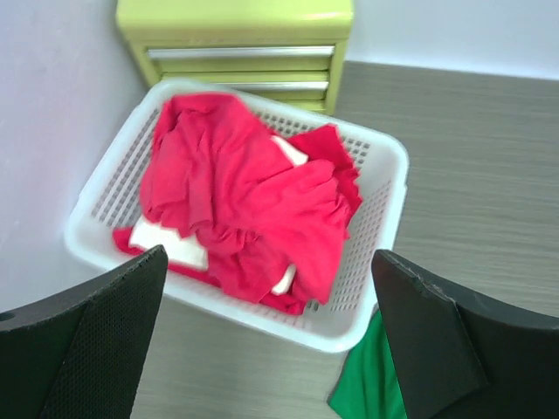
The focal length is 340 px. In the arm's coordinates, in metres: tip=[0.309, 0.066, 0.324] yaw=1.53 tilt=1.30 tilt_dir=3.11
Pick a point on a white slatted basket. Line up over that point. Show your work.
White slatted basket: at (330, 327)
Where the gripper would land: (280, 318)
Gap right in the image ≈ 0.052 m
Gap up in the image ≈ -0.009 m
Image right, in the arm's axes = (cos(yaw), sin(yaw)) = (cos(1.53), sin(1.53)) = (0.041, 0.999)
Image up, in the arm's axes = (-sin(yaw), cos(yaw)) = (-0.999, 0.041)
Move = gap right × image right + gap up × image up = 0.052 × (0.041, 0.999) + (-0.009) × (-0.999, 0.041) = (0.011, 0.052) m
New position = tip + move = (0.309, 0.066) + (0.011, 0.052) = (0.320, 0.118) m
Distance to move = √(0.011² + 0.052²) = 0.053 m
Lined up to begin with (within 0.02 m)? 0.053 ≥ 0.02, so no
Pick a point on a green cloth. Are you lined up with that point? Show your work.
Green cloth: at (365, 393)
Where the gripper would land: (280, 318)
Gap right in the image ≈ 0.096 m
Gap up in the image ≈ -0.075 m
Image right, in the arm's axes = (cos(yaw), sin(yaw)) = (cos(1.53), sin(1.53)) = (0.041, 0.999)
Image up, in the arm's axes = (-sin(yaw), cos(yaw)) = (-0.999, 0.041)
Move = gap right × image right + gap up × image up = 0.096 × (0.041, 0.999) + (-0.075) × (-0.999, 0.041) = (0.079, 0.093) m
New position = tip + move = (0.309, 0.066) + (0.079, 0.093) = (0.388, 0.159) m
Distance to move = √(0.079² + 0.093²) = 0.122 m
Lined up (within 0.02 m)? 0.122 ≥ 0.02, so no
